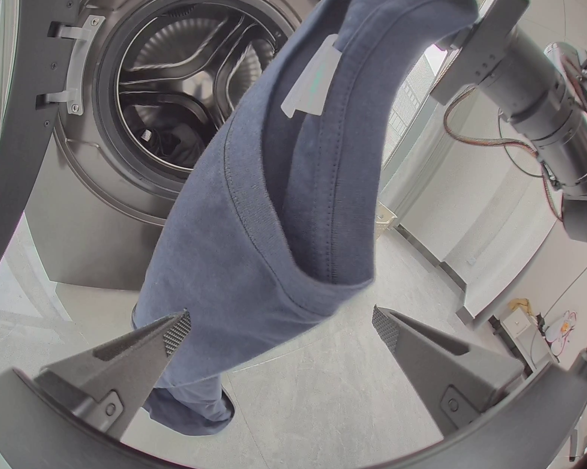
Query: Is point (445,108) less than 2.9 metres from the camera? (yes/no)
Result: Yes.
Query: From the camera, how far is point (416,283)? Measure in m. Use a full sentence.
Result: Relative to the camera, point (416,283) sits at a depth of 1.344 metres.
Query: Give me the range from the camera to point (147,172). Measure in m. Use a full sentence.
Result: The camera depth at point (147,172) is 0.239 metres.
Query: Seen from the camera, which is farther off, point (145,172) or point (432,147)? Use a full sentence.
Result: Depth comparison of point (145,172) and point (432,147): the farther is point (432,147).
Query: What's the depth of point (230,46) in this frame? Measure in m. Use a full sentence.
Result: The distance from the camera to point (230,46) is 0.341 metres.
Query: how far away is point (135,268) from the camera in this shot
Measure in m. Use a full sentence.
Result: Along the camera's viewing axis, point (135,268) is 0.335 metres out.
